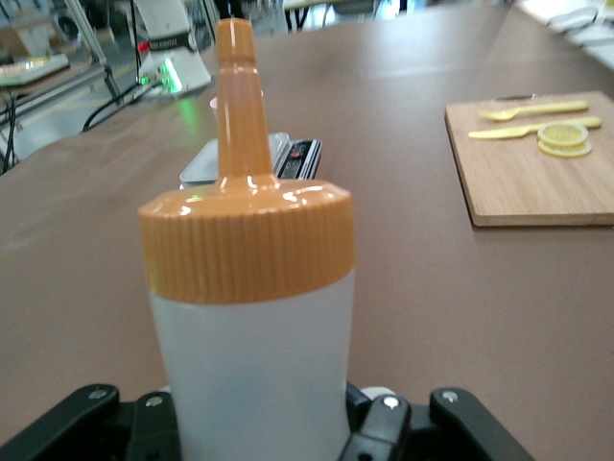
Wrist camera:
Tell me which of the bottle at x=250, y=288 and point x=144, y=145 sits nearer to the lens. The bottle at x=250, y=288.
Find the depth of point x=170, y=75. Somewhere near 103.4 cm.
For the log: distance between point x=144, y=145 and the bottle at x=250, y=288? About 81.0 cm, straight-line.
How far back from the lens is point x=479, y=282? It's roughly 35.2 cm from the lens.
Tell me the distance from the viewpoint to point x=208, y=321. Looks like 7.5 cm.
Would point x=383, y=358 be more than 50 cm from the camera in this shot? Nope
